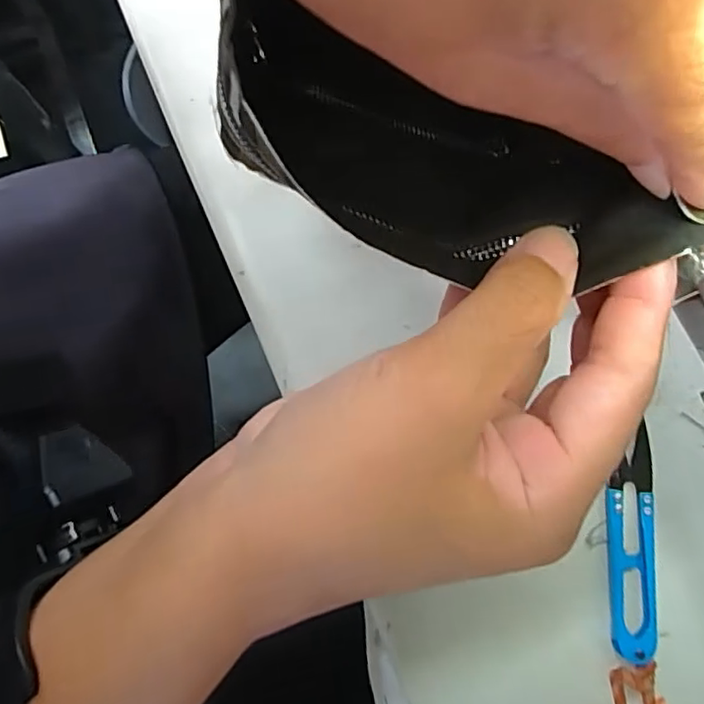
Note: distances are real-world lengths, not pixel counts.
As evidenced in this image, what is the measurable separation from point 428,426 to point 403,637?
164 mm

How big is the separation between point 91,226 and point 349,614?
0.370 metres

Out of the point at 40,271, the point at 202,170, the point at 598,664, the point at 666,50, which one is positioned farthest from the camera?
the point at 40,271

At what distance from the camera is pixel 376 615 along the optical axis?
0.902 feet

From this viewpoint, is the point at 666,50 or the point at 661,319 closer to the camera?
the point at 666,50

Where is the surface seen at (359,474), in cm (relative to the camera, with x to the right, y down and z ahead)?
(0.2, 2.8, 14.4)

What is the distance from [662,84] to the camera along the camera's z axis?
0.315 feet

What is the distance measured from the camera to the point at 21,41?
3.545ft

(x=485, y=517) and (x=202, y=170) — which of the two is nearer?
(x=485, y=517)

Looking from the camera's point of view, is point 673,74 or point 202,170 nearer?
point 673,74

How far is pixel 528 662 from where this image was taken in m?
0.268

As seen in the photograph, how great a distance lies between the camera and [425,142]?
0.229 metres

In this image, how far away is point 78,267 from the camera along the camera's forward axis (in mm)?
413

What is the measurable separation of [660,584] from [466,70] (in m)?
0.254

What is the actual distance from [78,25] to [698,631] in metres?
1.263

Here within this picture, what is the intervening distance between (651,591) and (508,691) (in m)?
0.076

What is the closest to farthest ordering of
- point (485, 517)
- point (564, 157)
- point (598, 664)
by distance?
point (485, 517)
point (564, 157)
point (598, 664)

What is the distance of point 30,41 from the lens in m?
1.084

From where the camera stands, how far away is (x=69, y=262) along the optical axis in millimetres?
413

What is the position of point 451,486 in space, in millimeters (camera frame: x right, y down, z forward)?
(24, 32, 145)

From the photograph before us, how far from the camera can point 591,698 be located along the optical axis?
0.261 metres

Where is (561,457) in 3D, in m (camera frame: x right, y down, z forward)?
(0.054, 0.027, 0.155)
